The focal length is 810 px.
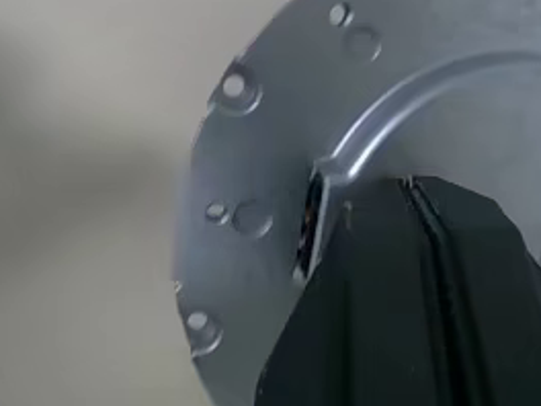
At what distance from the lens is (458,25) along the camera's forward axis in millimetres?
101

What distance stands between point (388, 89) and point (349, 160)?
11mm

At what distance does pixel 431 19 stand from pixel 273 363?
53 millimetres

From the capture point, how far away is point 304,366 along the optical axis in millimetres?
66

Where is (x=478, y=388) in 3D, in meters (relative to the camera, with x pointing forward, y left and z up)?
(0.062, -0.016, -0.014)

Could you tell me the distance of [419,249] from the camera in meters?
0.076

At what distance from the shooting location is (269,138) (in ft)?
0.328

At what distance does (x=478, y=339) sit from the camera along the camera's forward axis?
65 millimetres

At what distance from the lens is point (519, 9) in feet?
0.331

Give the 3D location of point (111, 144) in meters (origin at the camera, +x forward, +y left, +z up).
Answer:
(0.235, 0.046, 0.017)

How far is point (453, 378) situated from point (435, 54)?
0.049 metres

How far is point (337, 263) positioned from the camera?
0.241 feet

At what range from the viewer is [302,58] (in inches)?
3.96

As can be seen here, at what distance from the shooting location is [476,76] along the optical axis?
10.2cm

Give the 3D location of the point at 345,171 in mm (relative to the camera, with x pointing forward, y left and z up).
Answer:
(99, -9, 4)
